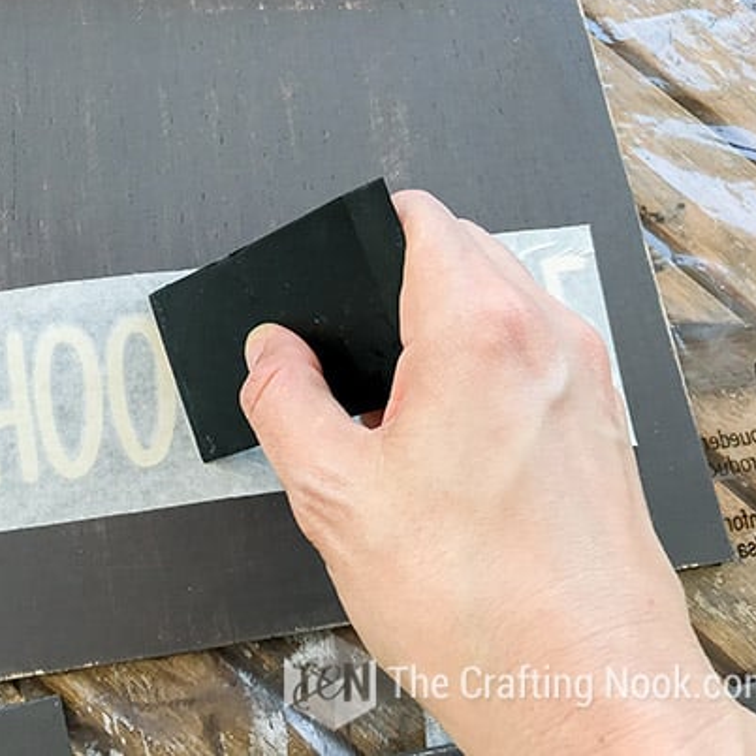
The range from the camera to the dark gray painted board located at (128, 175) is 21.5 inches.
Edge to edge, the black squeegee tool spans 2.9 inches.
